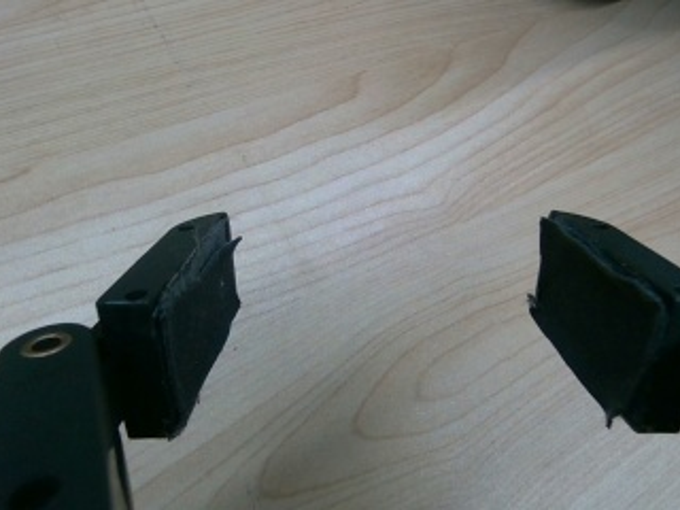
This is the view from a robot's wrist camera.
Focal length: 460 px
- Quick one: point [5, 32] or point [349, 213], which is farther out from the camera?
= point [5, 32]
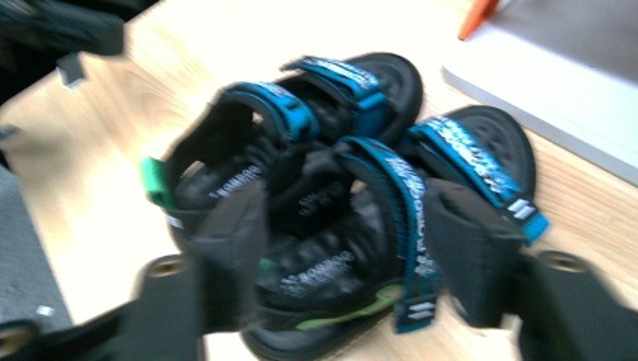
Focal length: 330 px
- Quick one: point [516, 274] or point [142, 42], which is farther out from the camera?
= point [142, 42]
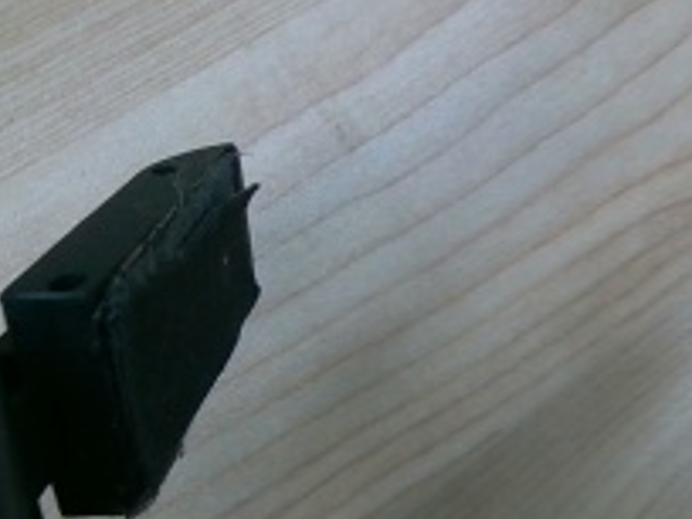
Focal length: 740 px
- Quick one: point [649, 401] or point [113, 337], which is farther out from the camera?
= point [649, 401]
